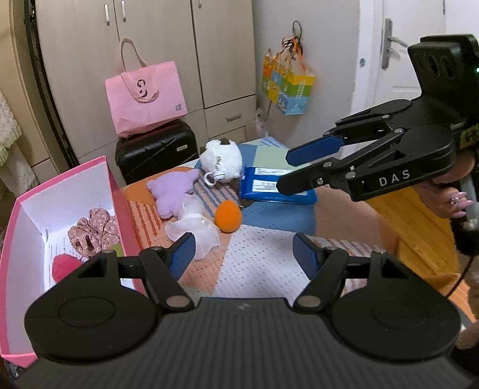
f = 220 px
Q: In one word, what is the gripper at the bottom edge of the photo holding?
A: Nothing
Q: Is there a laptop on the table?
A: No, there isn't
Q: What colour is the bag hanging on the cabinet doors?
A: Pink
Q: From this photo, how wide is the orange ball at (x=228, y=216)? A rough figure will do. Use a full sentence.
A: The estimated width of the orange ball at (x=228, y=216) is 41 mm.
